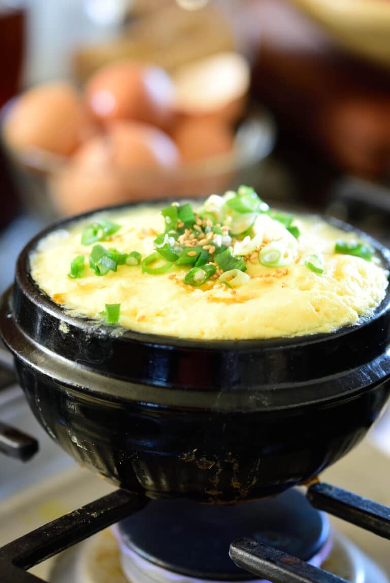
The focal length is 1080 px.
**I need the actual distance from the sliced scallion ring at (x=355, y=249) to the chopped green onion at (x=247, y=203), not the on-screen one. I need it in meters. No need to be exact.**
0.04 metres

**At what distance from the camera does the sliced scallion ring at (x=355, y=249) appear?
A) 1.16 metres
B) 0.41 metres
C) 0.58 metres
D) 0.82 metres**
B

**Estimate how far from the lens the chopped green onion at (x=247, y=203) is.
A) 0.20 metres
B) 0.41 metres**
B

